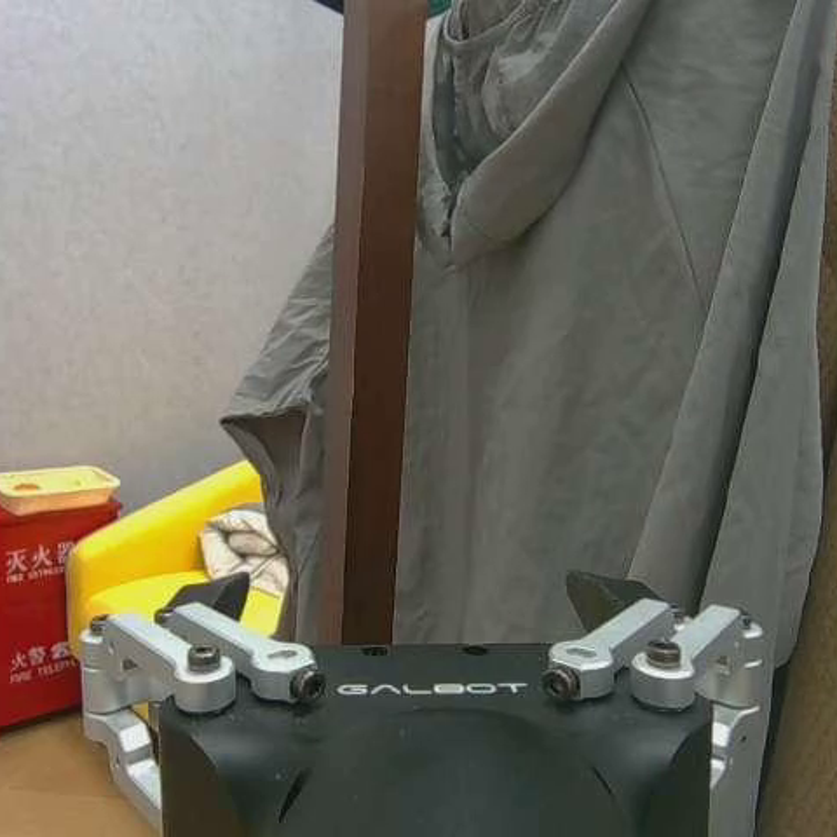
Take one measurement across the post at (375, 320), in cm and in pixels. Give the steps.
Actual span: about 4.7 cm
Edges: (332, 319), (409, 322)
Span in the image = sqrt((409 - 332)^2 + (322 - 319)^2) = 77 px
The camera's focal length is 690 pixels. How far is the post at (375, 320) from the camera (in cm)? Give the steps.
Depth = focal length * actual span / span in the image = 690 * 4.7 / 77 = 42.1 cm
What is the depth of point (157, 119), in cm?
197.8
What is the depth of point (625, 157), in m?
0.33
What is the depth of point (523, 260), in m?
0.38
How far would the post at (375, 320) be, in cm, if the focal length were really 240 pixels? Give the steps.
Depth = focal length * actual span / span in the image = 240 * 4.7 / 77 = 14.6 cm
